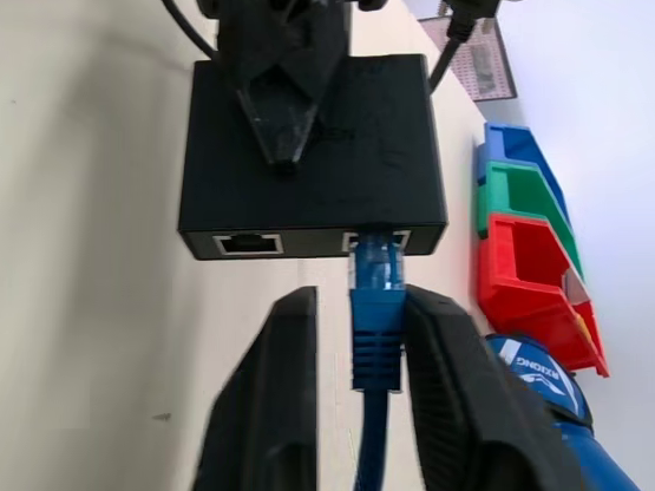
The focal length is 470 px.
The distance between the lens and point (61, 334) is one hundred fifty-eight millimetres.
The distance between the lens and point (80, 467) is one hundred forty-eight millimetres.
The distance between the lens and point (427, 249) is one hundred fifteen millimetres.
The distance between the lens and point (115, 431) is one hundred sixty-one millimetres.
The distance between the lens and point (440, 390) is sixty-seven millimetres.
